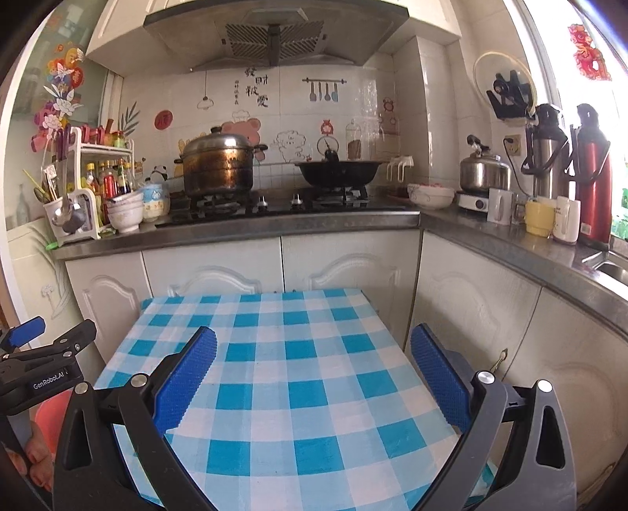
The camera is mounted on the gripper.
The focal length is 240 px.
Along the camera's viewing axis, how much farther is the spot at 516,249 than the spot at 324,442?
7.5 cm.

Please tell me the depth of the spot at 514,208 as seen from the camera.
48.7 cm.

Taking the spot at 372,414 as the reference, how far behind it is the spot at 125,203 in depth?
22.9 cm.

please estimate depth for the spot at 281,253
62.5 cm.

Give me the depth of the spot at 321,333.
47.9 cm.

Say how far the spot at 321,333 is from the spot at 125,203.
63.4 cm.

what is distance between the spot at 372,414 and the spot at 514,208
62.3 cm.

